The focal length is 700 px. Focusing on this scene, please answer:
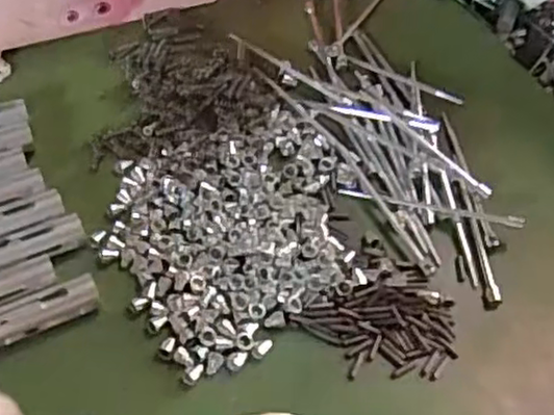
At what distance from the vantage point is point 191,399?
0.319 meters

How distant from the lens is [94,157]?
1.275ft

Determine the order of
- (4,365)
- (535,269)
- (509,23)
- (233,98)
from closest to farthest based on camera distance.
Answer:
(4,365) → (535,269) → (233,98) → (509,23)

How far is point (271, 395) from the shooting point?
0.325 m

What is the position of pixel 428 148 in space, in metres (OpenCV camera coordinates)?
(0.081, -0.033, 0.396)

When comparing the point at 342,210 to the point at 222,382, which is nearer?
the point at 222,382

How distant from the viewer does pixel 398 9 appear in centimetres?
46.6

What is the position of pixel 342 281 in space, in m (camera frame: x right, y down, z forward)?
(0.030, 0.035, 0.349)

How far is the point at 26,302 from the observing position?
1.065 ft

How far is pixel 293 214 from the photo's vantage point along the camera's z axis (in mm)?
368

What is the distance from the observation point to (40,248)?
0.346 m

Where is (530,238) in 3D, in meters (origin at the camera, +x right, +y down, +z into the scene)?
(0.125, 0.015, 0.375)

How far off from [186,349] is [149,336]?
0.021 meters

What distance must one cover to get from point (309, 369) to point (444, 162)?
0.138 metres

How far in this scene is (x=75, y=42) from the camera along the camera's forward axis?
1.437 ft

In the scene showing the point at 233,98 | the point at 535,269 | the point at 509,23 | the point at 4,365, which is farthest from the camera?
the point at 509,23

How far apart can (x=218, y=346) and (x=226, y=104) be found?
14.5 cm

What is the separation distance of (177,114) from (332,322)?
146 mm

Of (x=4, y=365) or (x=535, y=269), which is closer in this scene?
(x=4, y=365)

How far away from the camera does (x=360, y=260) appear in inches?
14.05

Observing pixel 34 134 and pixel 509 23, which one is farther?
pixel 509 23

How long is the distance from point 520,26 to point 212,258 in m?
0.266

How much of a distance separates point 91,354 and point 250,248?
0.093m
